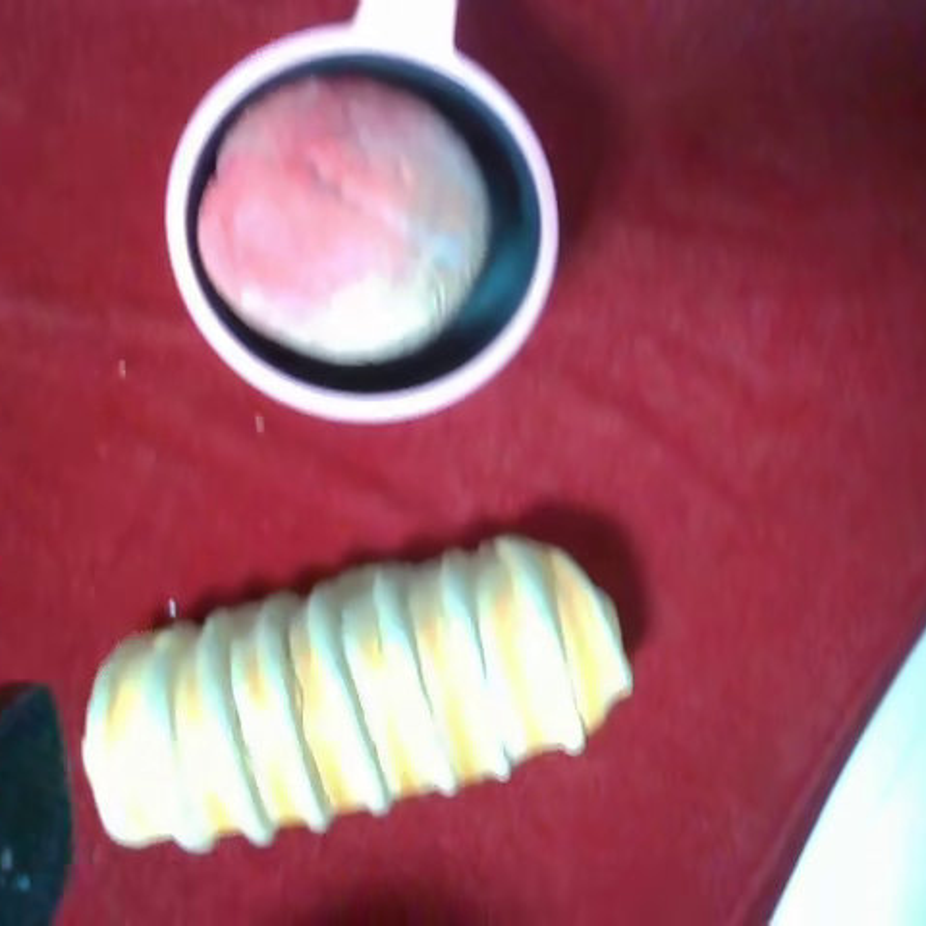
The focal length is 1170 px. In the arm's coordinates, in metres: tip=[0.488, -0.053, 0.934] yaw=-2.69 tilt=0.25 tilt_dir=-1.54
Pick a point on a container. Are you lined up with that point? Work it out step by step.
Container: at (525, 290)
Where the gripper would land: (436, 449)
Error right in the picture ≈ 0.021 m
Error up in the picture ≈ 0.045 m
Picture right, in the arm's axes = (cos(yaw), sin(yaw)) = (cos(-2.69), sin(-2.69)) = (-0.900, -0.436)
Picture up, in the arm's axes = (-sin(yaw), cos(yaw)) = (0.436, -0.900)
Move = error right * picture right + error up * picture up = 0.021 * (-0.900, -0.436) + 0.045 * (0.436, -0.900) = (0.001, -0.050) m
Goal = tip + move = (0.488, -0.053) + (0.001, -0.050) = (0.489, -0.103) m
Length of the move = sqrt(0.001^2 + (-0.050)^2) = 0.050 m
Lined up (within 0.02 m)? 0.050 >= 0.02, so no
